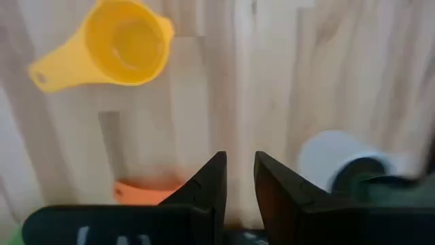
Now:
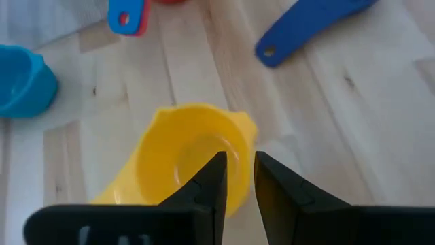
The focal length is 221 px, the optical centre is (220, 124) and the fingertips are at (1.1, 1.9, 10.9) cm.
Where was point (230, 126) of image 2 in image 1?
[156, 24]
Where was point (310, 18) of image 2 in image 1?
out of view
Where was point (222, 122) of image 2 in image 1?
[151, 19]
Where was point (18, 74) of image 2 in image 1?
out of view
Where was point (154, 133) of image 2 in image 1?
[97, 16]
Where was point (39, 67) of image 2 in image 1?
out of view
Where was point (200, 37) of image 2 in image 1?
out of view
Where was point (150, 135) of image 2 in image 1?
[94, 19]
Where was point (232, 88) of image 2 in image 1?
out of view
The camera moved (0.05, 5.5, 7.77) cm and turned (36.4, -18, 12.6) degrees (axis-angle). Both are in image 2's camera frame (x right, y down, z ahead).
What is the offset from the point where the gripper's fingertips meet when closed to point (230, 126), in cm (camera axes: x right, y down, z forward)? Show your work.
Match in image 1: (156, 24)
Lens distortion: small
Corrected for the turn = (156, 24) rotated by (-36.4, 18, -12.6) degrees = (227, 179)
Shift in y = 179 − 126 = 53 px
Pixels from centre = 179 − 124 = 55 px
Depth = (focal length × move down − pixels from centre × move ahead) / shift = (221 × 5.5 − 55 × 7.77) / 53 = (1215.5 − 427.35) / 53 = 788.15 / 53 = 14.9 cm
Right of the camera = (x − centre x) × depth / focal length = (230 − 220) × 14.9 / 221 = 0.7 cm
Down from the camera = (y − centre y) × depth / focal length = (126 − 124) × 14.9 / 221 = 0.1 cm
Offset = (right, down, depth) − fingertips = (0.7, 0.1, 14.9) − (1.1, 1.9, 10.9) = (-0.4, -1.8, 4.0) cm
Between the fingers? no
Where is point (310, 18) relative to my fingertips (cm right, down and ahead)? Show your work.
Match in image 1: out of view, so can't triangulate
Estimated depth ≈ 18.4 cm
Right of the camera = (x − centre x) × depth / focal length = (310 − 220) × 18.4 / 221 = 7.5 cm
Down from the camera = (y − centre y) × depth / focal length = (18 − 124) × 18.4 / 221 = -8.8 cm
Offset = (right, down, depth) − fingertips = (7.5, -8.8, 18.4) − (1.1, 1.9, 10.9) = (6.4, -10.7, 7.5) cm
Between the fingers? no
